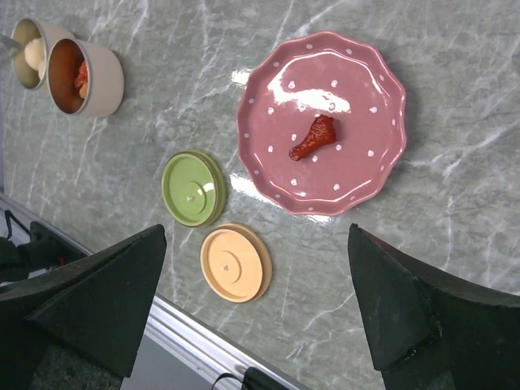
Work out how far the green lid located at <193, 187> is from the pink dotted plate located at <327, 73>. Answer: Approximately 23.8 cm.
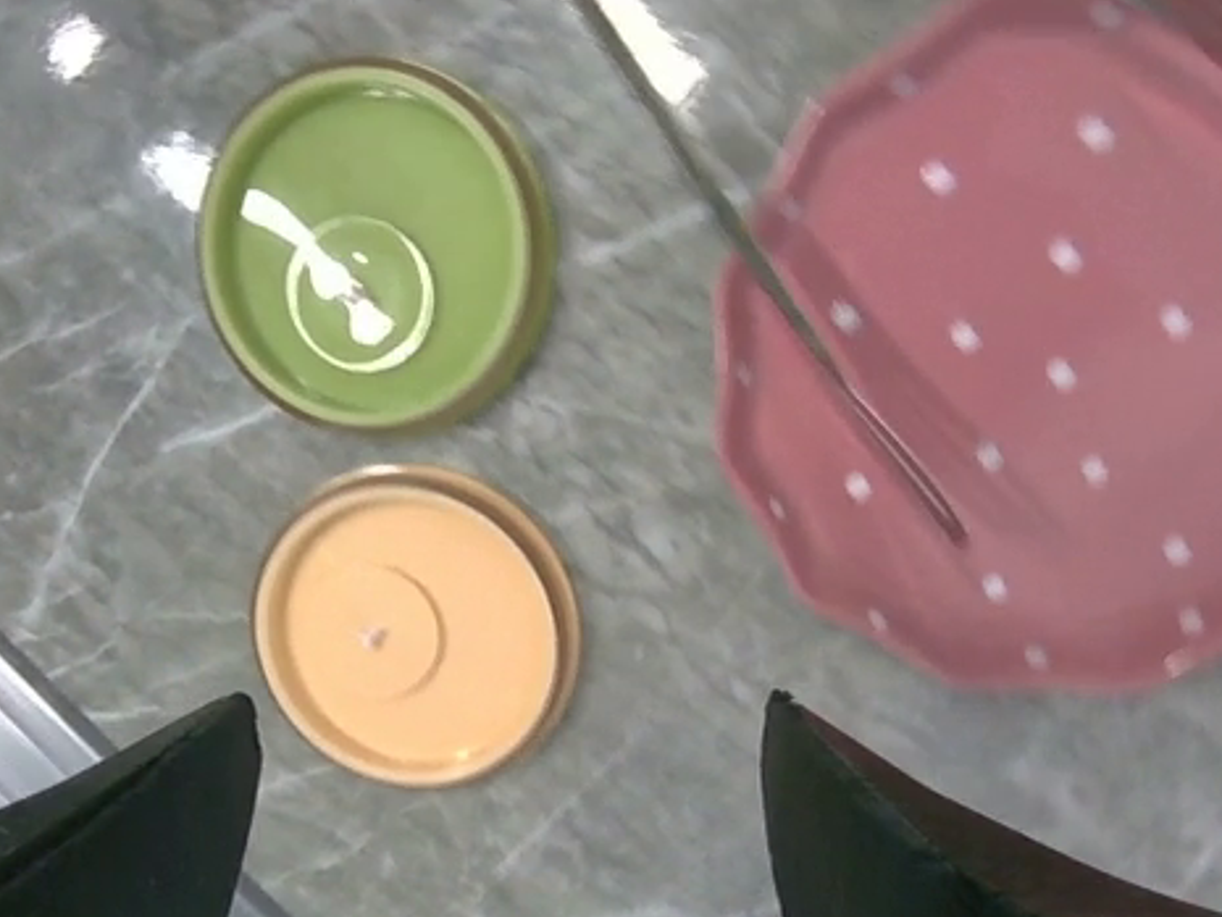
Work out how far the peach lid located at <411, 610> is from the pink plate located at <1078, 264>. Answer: Approximately 22.4 cm.
